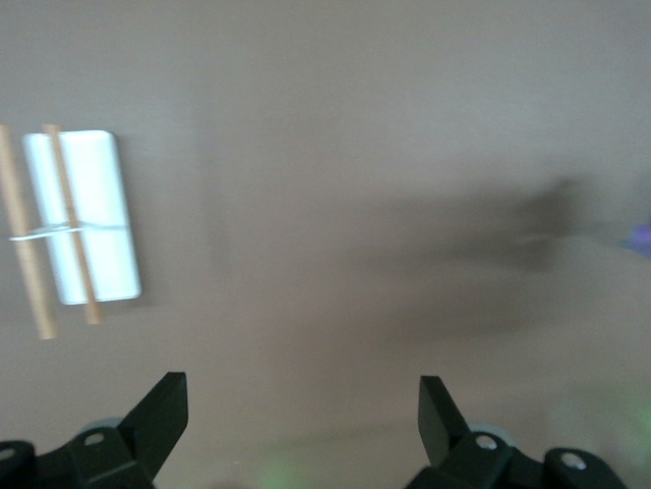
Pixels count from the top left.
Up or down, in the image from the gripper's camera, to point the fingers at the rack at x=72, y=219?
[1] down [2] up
2
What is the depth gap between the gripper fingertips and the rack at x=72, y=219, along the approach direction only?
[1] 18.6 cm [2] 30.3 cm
2
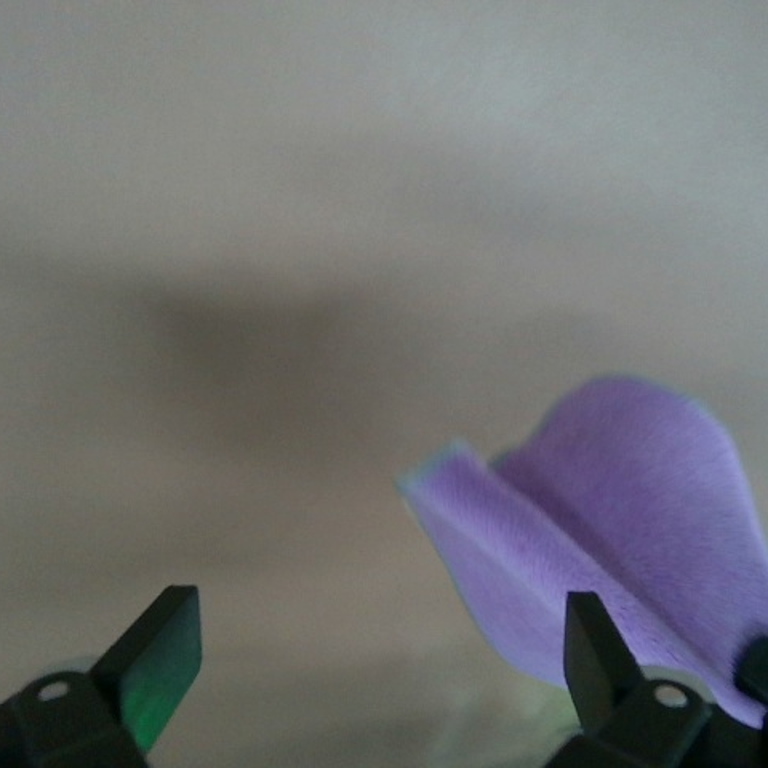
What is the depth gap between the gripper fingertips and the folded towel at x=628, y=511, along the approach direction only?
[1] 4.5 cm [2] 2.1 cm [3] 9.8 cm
3
